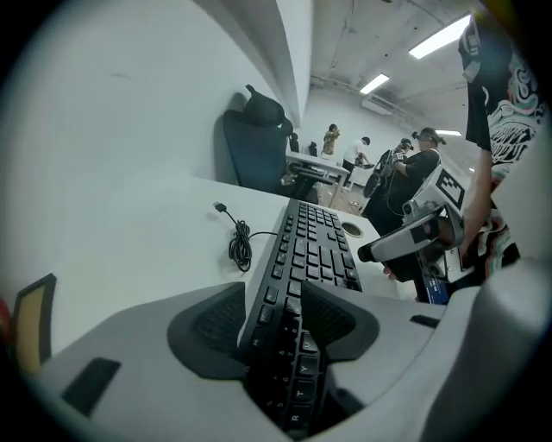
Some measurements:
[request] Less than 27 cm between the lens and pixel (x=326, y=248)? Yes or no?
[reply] Yes
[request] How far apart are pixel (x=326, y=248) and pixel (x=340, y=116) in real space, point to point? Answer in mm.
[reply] Around 5294 mm
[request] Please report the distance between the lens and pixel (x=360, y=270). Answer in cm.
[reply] Around 19.6 cm
